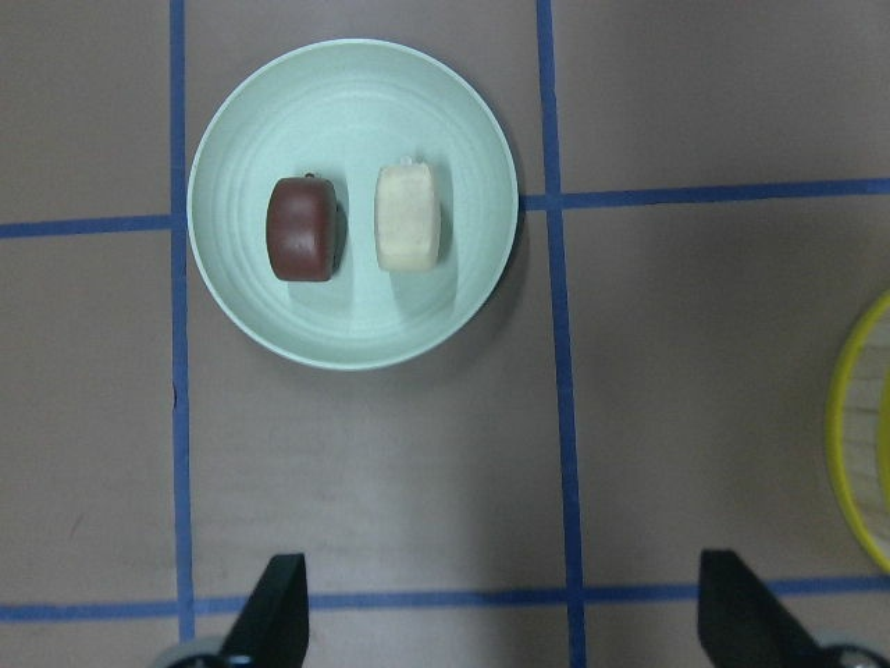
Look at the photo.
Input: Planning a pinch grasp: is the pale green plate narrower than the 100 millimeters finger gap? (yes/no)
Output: no
